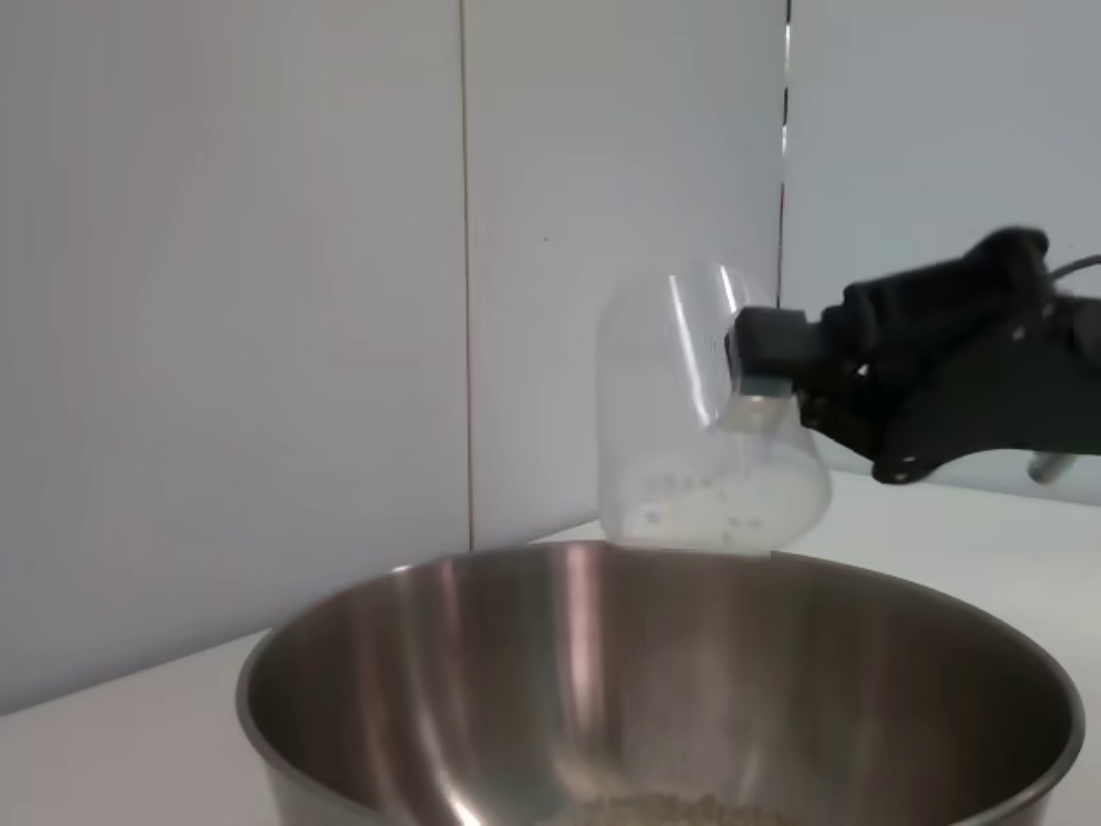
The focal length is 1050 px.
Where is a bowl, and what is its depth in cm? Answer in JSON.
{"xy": [518, 687], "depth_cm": 36.1}
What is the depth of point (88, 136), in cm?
46.9
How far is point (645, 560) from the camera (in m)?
0.37
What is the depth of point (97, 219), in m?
0.48
